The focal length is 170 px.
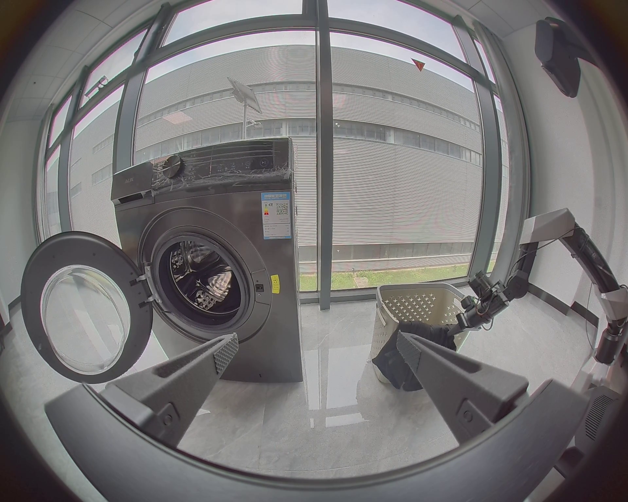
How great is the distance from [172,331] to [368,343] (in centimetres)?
87.7

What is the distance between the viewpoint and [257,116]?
0.82 metres

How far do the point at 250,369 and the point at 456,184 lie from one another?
1.76 meters

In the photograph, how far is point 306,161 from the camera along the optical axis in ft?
3.01

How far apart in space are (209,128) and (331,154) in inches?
30.81

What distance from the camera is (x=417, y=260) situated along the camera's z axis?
3.976 feet

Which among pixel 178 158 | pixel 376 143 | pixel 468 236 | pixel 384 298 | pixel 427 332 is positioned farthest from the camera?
pixel 468 236

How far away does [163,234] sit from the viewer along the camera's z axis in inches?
14.88

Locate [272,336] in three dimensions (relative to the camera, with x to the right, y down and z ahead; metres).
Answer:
(-0.129, 0.266, 0.489)

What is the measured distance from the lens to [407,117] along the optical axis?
0.87 meters

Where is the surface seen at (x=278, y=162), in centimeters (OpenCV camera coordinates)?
(-7.7, -19.6, 34.6)

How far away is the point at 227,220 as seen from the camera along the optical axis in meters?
0.38

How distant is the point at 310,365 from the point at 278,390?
0.18 meters

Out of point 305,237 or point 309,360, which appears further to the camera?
point 305,237

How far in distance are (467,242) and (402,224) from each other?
784 mm

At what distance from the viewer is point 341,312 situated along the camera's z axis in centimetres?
105.2

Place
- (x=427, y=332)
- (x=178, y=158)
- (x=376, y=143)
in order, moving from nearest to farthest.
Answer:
(x=178, y=158) → (x=427, y=332) → (x=376, y=143)

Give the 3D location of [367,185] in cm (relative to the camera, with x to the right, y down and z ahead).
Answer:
(34.1, -41.8, 100.9)

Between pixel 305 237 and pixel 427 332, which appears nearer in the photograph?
pixel 427 332

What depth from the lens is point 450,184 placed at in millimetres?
1045

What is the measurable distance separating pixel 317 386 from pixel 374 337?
1.027 ft

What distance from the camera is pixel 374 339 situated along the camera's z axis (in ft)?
2.19
